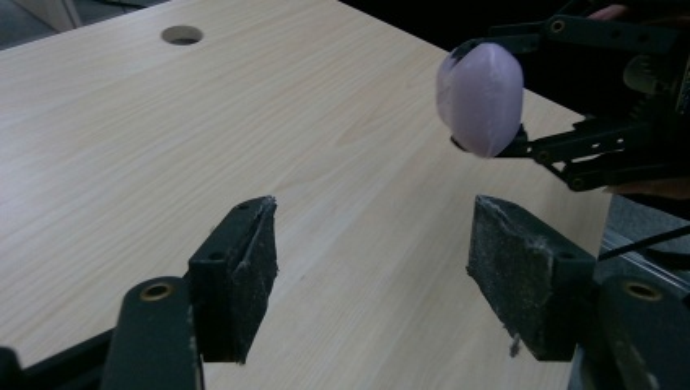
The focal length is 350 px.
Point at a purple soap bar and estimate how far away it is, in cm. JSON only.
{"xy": [480, 85], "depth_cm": 15.5}
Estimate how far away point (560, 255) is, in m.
0.069
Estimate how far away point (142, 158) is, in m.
0.304
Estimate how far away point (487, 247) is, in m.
0.093
